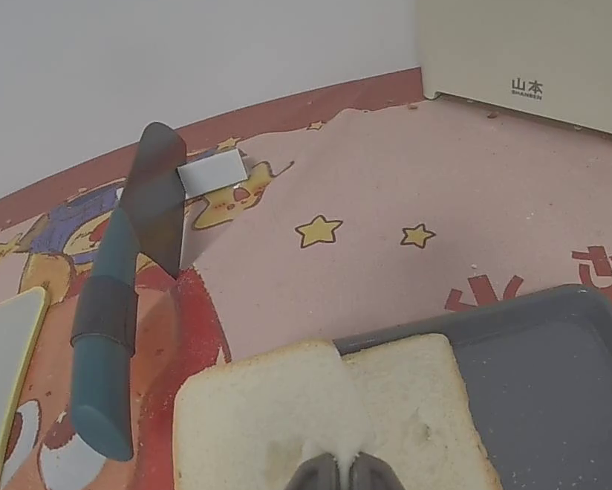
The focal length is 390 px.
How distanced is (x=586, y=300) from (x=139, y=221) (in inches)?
9.53

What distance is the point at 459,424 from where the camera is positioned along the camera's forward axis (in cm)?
12.3

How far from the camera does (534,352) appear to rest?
5.67 inches

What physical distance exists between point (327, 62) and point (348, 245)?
280 millimetres

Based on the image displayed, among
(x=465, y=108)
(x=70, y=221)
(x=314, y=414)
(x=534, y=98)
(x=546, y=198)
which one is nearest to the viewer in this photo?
(x=314, y=414)

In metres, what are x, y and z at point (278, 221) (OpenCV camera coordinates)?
(-0.019, -0.016, 0.267)

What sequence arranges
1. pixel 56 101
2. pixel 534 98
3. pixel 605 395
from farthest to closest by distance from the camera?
pixel 56 101 → pixel 534 98 → pixel 605 395

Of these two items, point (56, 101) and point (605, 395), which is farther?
point (56, 101)

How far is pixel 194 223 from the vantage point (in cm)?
29.5

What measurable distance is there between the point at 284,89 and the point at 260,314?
317mm

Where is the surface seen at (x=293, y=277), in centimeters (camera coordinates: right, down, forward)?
(-0.8, 1.9, 22.5)

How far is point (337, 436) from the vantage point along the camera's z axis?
9.0 cm

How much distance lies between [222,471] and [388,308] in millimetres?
122

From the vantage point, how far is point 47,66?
409 mm

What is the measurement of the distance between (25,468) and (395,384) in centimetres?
18.7

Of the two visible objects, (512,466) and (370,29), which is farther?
(370,29)

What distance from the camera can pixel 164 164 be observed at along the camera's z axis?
11.45 inches

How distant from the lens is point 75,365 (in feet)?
0.47

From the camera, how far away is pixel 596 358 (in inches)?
5.19

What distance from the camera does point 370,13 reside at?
0.38 metres

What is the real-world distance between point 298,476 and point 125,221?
0.18m

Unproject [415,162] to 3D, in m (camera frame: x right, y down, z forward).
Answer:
(0.081, -0.062, 0.278)

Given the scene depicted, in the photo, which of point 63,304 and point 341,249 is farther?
point 63,304
